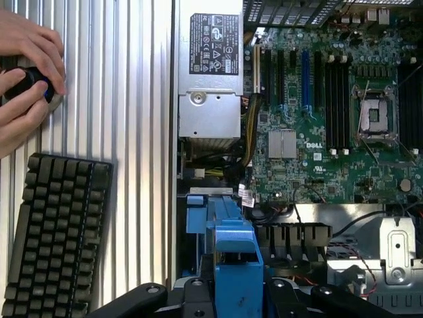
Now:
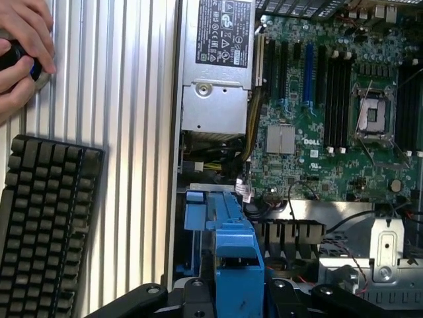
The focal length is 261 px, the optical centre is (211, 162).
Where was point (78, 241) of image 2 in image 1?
[90, 252]
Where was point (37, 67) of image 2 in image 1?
[50, 91]
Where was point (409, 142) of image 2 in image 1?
[415, 140]
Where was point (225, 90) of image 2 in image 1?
[218, 97]
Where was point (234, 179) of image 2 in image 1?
[237, 184]
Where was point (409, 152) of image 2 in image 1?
[415, 150]
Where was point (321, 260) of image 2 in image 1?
[329, 262]
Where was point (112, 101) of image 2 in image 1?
[119, 117]
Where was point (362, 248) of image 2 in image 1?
[372, 249]
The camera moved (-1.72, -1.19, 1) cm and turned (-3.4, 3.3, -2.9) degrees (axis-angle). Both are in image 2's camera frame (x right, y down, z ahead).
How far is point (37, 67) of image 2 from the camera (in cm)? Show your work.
In image 1: (50, 91)
Lens distortion: small
Corrected for the turn = (50, 91) rotated by (3.4, -3.3, 2.9) degrees = (29, 62)
Disparity in x = 29 - 37 = -8 px, too small to triangulate
Depth by eye ≈ 35.9 cm
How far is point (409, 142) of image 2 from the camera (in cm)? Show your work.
In image 1: (415, 140)
Lens distortion: small
Corrected for the turn = (415, 140) rotated by (3.4, -3.3, 2.9) degrees = (394, 135)
Disparity in x = 394 - 409 = -15 px
Pixels from centre = 394 - 211 = 183 px
Depth = (focal length × move right - pixels from centre × move ahead) / disparity = (261 × (-1.72) - 183 × 1) / (-15) = (-448.92 - 183) / (-15) = -631.92 / (-15) = 42.1 cm
